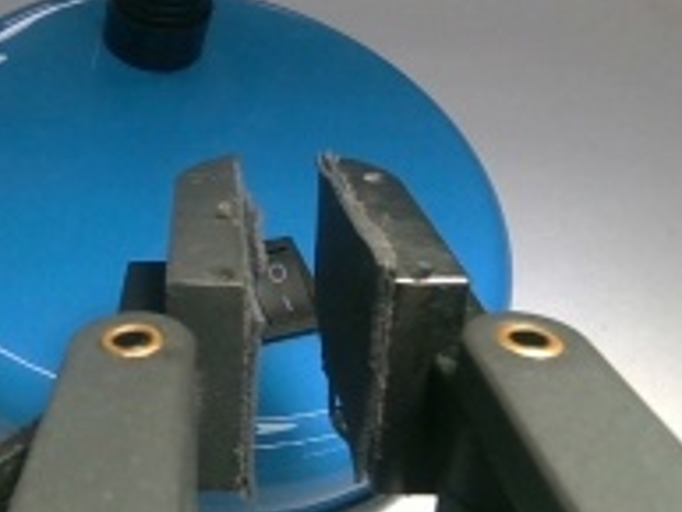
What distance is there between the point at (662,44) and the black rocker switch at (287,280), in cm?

roughly 22.0 cm

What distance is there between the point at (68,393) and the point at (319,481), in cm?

roughly 7.9 cm

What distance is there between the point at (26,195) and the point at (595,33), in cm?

roughly 22.5 cm

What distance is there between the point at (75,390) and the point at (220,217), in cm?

roughly 3.2 cm

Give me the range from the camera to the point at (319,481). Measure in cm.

roughly 13.5 cm

